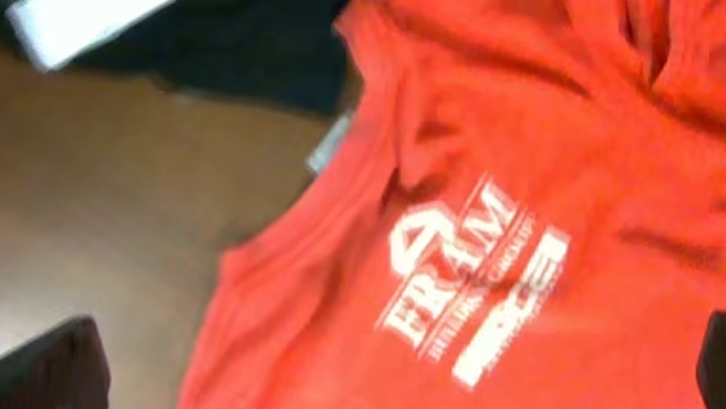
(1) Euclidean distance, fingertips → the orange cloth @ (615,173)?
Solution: 10.7 inches away.
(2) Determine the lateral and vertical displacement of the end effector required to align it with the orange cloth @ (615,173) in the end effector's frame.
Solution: Go 4.5 inches right and 3.9 inches down.
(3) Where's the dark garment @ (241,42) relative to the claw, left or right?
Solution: Left, no doubt.
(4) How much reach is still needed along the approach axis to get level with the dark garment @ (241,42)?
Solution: Something like 9.5 inches.
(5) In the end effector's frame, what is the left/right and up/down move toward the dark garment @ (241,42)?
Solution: Go 3.5 inches left and 1.1 inches down.
